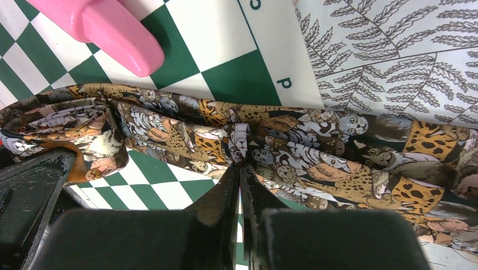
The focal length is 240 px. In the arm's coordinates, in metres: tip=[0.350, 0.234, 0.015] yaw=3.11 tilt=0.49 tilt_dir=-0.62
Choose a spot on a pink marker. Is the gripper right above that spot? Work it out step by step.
Pink marker: at (97, 21)
Going straight down, the gripper lands at: (246, 158)
Gap right in the image: about -0.062 m
Gap up in the image: about 0.082 m
Image right, in the arm's axes = (cos(yaw), sin(yaw)) = (cos(3.11), sin(3.11)) = (-1.000, 0.032)
Image up, in the arm's axes = (-sin(yaw), cos(yaw)) = (-0.032, -1.000)
Move = gap right * image right + gap up * image up = -0.062 * (-1.000, 0.032) + 0.082 * (-0.032, -1.000) = (0.059, -0.084) m
Target = tip + move = (0.350, 0.234) + (0.059, -0.084) = (0.409, 0.150) m
Distance to move = sqrt(0.059^2 + (-0.084)^2) = 0.103 m
Lined up (within 0.02 m)? 0.103 >= 0.02, so no
